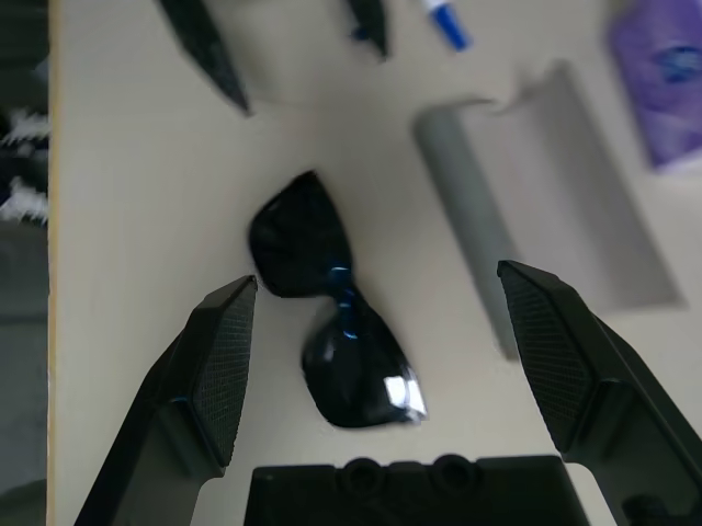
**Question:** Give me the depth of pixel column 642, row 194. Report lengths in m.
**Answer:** about 0.312 m

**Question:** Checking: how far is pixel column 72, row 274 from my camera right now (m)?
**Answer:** about 0.221 m

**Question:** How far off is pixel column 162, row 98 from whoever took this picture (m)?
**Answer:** about 0.250 m

